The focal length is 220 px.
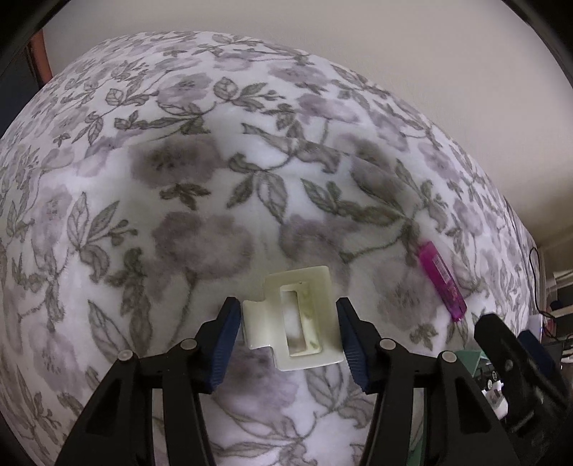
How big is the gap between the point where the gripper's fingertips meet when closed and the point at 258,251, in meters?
0.036

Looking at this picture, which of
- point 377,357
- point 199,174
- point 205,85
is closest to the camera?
point 377,357

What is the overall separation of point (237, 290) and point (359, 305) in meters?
0.081

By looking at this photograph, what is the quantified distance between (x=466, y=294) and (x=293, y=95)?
0.271 m

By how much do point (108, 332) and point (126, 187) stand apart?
10.4 cm

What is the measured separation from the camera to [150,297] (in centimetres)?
11.4

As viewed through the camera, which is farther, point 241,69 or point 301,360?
point 241,69

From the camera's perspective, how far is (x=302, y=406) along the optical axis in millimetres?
113

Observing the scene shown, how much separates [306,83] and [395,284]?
0.768 ft

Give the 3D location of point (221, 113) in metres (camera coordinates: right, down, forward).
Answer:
(-0.058, -0.120, 0.167)

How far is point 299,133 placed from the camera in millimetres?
175

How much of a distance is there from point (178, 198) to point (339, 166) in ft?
0.408

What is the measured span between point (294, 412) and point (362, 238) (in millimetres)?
129

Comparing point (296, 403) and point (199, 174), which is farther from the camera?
point (199, 174)

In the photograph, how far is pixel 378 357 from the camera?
6.8 cm

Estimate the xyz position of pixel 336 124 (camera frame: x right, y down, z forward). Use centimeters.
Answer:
(5.0, -11.9, 18.9)

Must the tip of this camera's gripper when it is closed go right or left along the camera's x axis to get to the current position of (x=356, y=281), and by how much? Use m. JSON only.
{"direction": "right", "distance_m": 0.049}

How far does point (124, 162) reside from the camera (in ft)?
0.431

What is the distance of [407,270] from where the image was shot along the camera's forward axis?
15.6 centimetres

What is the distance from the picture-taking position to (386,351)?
68mm

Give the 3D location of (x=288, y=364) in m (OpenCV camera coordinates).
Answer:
(0.001, 0.058, 0.097)

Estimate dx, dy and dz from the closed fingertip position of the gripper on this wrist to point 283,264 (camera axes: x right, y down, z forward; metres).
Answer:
(-0.001, -0.023, 0.008)

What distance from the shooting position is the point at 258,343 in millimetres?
98

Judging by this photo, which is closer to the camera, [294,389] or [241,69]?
[294,389]

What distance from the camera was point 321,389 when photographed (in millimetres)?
119

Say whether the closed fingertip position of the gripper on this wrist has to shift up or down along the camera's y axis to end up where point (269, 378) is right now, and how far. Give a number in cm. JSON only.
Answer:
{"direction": "down", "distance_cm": 4.5}

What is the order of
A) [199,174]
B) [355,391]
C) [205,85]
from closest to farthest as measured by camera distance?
[355,391], [199,174], [205,85]
